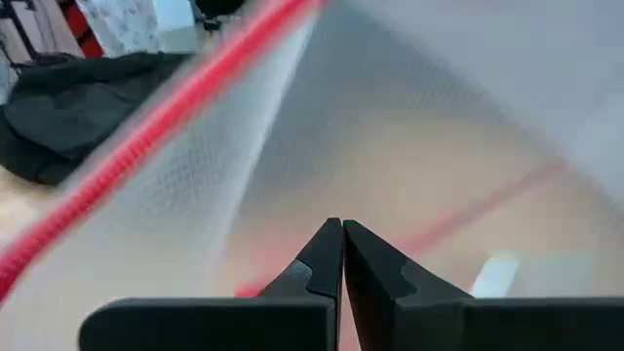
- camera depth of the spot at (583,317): 35 millimeters.
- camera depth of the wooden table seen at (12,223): 290 millimeters.
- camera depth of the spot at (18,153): 316 millimeters.
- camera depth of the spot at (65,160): 293 millimeters.
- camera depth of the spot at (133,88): 466 millimeters.
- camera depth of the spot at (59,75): 450 millimeters.
